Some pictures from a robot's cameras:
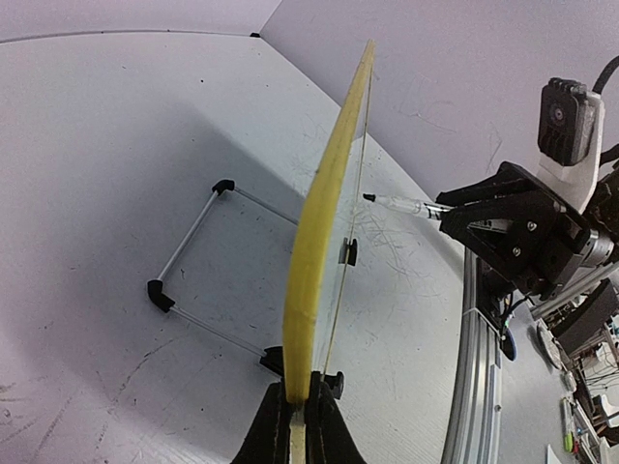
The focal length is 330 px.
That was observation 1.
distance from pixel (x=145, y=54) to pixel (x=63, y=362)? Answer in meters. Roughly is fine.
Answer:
0.42m
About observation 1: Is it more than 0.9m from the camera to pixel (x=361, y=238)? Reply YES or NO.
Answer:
NO
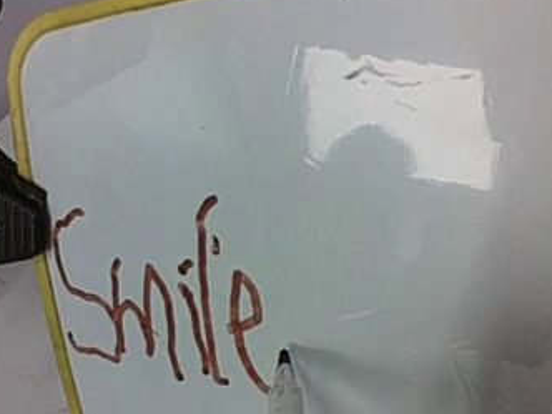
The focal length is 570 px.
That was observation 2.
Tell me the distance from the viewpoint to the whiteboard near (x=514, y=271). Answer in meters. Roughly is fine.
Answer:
0.12m
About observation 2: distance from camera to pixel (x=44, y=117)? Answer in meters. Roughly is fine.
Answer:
0.16m
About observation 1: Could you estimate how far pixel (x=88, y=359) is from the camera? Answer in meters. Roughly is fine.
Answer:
0.16m
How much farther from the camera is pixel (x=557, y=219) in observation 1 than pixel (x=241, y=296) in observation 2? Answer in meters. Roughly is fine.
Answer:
0.03m
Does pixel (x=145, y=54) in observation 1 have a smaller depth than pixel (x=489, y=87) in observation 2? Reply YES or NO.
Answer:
NO
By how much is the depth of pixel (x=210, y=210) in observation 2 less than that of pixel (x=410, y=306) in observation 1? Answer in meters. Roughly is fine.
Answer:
0.26m
